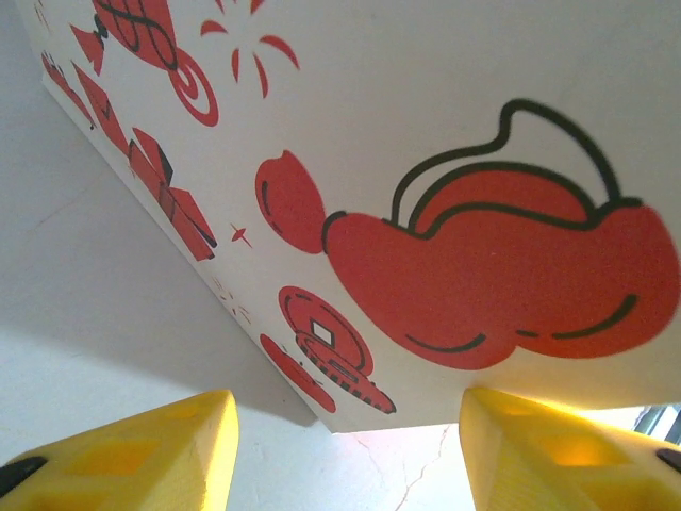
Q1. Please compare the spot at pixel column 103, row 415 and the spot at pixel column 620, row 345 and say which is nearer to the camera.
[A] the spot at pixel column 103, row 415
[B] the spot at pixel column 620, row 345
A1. B

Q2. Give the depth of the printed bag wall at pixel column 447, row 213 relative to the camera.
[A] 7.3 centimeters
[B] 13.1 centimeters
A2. A

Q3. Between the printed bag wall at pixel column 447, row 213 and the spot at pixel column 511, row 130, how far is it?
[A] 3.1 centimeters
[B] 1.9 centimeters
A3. B

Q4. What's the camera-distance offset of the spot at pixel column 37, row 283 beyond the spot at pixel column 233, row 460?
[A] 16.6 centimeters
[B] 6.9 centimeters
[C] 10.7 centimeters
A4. B

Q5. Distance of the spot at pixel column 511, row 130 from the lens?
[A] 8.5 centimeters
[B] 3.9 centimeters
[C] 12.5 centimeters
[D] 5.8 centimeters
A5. D

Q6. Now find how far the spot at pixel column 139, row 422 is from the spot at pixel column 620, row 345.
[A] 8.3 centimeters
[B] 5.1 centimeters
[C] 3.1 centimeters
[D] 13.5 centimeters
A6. A

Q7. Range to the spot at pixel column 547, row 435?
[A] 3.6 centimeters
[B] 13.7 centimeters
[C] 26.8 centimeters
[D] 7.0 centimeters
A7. D

